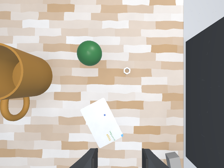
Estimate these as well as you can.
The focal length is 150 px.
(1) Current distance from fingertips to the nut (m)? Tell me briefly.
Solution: approx 0.198 metres
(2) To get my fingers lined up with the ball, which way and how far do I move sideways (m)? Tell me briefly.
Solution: My estimate is 0.052 metres left.
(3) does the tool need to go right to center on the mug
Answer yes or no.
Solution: No.
